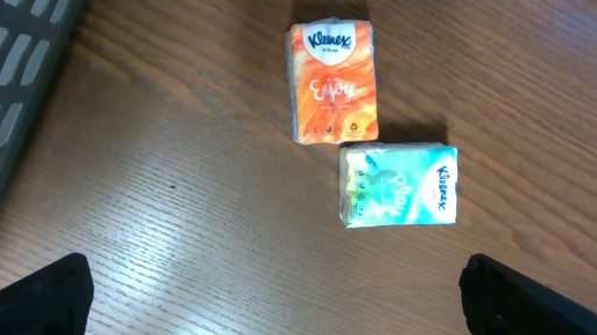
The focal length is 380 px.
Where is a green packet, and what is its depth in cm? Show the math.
Location: (397, 177)
Edge pixels: (341, 185), (455, 185)
Apparent span = 455 - 341 = 114 px
True span ≈ 7.4 cm
Distance = focal length · true span / apparent span = 380 · 7.4 / 114 = 24.7 cm
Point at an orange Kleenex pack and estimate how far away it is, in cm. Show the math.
Location: (330, 43)
Edge pixels: (328, 19), (335, 142)
Apparent span = √((335 - 328)² + (142 - 19)²) = 123 px
True span ≈ 7.6 cm
Distance = focal length · true span / apparent span = 380 · 7.6 / 123 = 23.5 cm
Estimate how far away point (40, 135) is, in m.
0.246
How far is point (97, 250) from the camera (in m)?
0.257
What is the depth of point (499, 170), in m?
0.276
